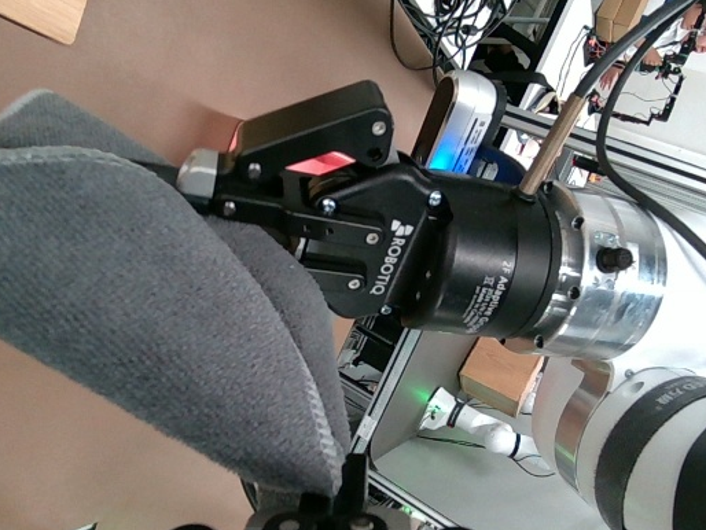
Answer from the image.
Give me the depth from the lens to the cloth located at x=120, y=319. That's 13.2 cm.
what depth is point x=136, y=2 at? Depth: 51.9 cm.
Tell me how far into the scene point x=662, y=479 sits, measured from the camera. The depth is 23.9 cm.
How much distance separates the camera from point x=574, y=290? Estimated at 24.5 cm.
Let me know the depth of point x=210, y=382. 13.6 cm, roughly.
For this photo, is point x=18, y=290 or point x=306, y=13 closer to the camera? Point x=18, y=290 is in front.
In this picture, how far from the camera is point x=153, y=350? 13.3 cm or so.
